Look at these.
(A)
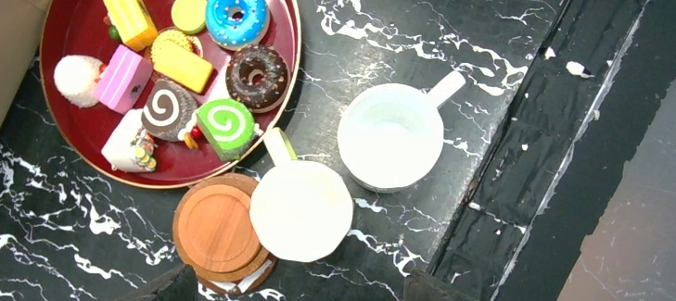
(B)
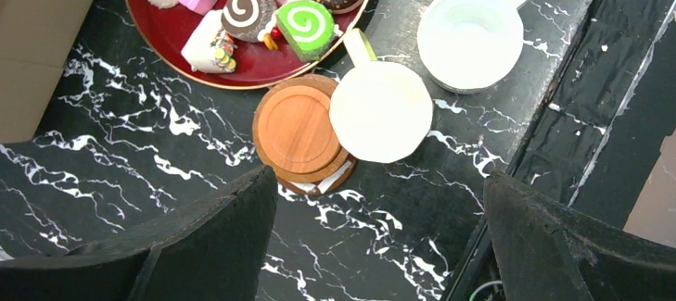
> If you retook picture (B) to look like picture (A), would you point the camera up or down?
up
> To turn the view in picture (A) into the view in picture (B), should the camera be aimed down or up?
down
